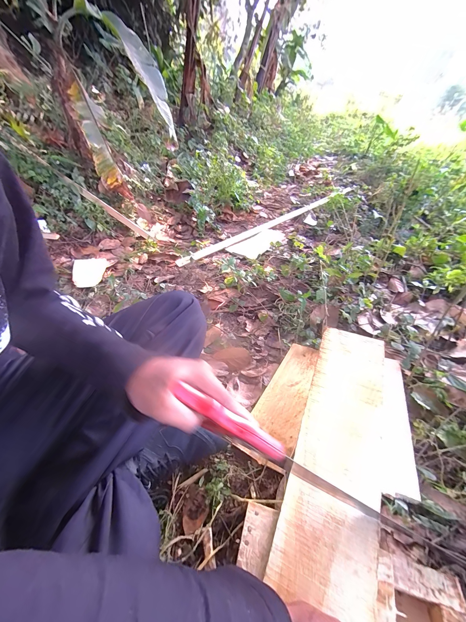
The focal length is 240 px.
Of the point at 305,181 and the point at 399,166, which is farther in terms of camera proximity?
the point at 305,181

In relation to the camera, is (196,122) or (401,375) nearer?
(401,375)

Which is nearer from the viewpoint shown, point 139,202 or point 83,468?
point 83,468

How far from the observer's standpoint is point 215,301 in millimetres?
834

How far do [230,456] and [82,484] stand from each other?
0.246 metres

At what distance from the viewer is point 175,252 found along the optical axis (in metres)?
1.125

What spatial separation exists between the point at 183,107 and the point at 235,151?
0.581m

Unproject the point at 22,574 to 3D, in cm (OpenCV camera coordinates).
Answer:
(-12.3, 15.4, 13.8)

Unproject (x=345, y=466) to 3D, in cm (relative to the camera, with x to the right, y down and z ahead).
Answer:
(16.7, 23.1, 35.0)

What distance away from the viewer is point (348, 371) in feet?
1.493

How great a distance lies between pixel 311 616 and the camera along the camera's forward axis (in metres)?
0.245

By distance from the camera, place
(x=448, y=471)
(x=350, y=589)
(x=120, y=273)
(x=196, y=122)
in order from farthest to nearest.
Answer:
(x=196, y=122), (x=120, y=273), (x=448, y=471), (x=350, y=589)

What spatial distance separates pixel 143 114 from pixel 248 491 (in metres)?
2.886

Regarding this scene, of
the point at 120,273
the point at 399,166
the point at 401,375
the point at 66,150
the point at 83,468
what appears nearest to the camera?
the point at 83,468

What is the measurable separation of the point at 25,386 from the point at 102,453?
16.0cm

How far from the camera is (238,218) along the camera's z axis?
1.441 metres

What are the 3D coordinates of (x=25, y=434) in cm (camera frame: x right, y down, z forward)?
(-29.5, 17.5, 33.5)

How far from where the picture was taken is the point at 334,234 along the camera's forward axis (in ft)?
3.801

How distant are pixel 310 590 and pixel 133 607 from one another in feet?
0.753

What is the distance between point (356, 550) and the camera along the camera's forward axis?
11.42 inches

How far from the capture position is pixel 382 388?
42.7 centimetres

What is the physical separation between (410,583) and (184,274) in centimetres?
95.9

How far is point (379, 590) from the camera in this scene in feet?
0.898
